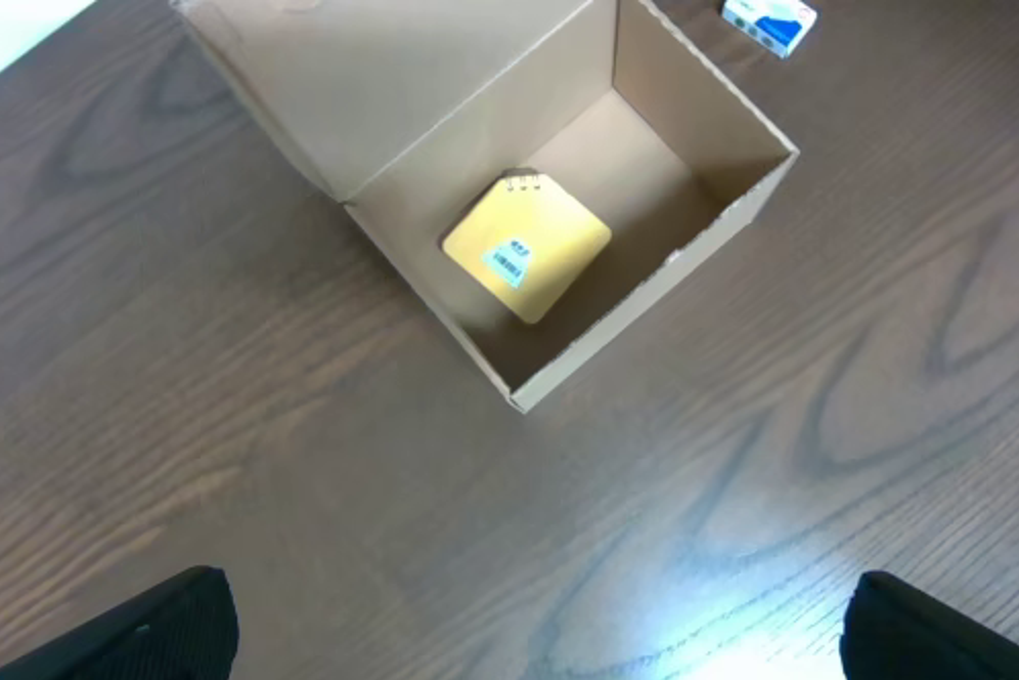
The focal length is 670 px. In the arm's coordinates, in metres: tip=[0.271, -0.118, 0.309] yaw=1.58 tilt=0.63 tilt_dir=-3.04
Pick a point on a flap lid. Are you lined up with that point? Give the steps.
Flap lid: at (352, 70)
Where the gripper would land if lowered vertically: (563, 513)
Error right in the picture ≈ -0.114 m
Error up in the picture ≈ 0.237 m
Picture right, in the arm's axes = (cos(yaw), sin(yaw)) = (cos(1.58), sin(1.58)) = (-0.009, 1.000)
Picture up, in the arm's axes = (-sin(yaw), cos(yaw)) = (-1.000, -0.009)
Move = error right × picture right + error up × picture up = -0.114 × (-0.009, 1.000) + 0.237 × (-1.000, -0.009) = (-0.236, -0.116) m
Target = tip + move = (0.271, -0.118) + (-0.236, -0.116) = (0.035, -0.234) m
Distance to move = √((-0.236)² + (-0.116)²) = 0.263 m
Lined up (within 0.02 m)? 0.263 ≥ 0.02, so no
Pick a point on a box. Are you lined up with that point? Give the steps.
Box: at (412, 95)
Where the gripper would land if lowered vertically: (563, 513)
Error right in the picture ≈ -0.079 m
Error up in the picture ≈ 0.219 m
Picture right, in the arm's axes = (cos(yaw), sin(yaw)) = (cos(1.58), sin(1.58)) = (-0.009, 1.000)
Picture up, in the arm's axes = (-sin(yaw), cos(yaw)) = (-1.000, -0.009)
Move = error right × picture right + error up × picture up = -0.079 × (-0.009, 1.000) + 0.219 × (-1.000, -0.009) = (-0.218, -0.081) m
Target = tip + move = (0.271, -0.118) + (-0.218, -0.081) = (0.053, -0.199) m
Distance to move = √((-0.218)² + (-0.081)²) = 0.233 m
Lined up (within 0.02 m)? 0.233 ≥ 0.02, so no
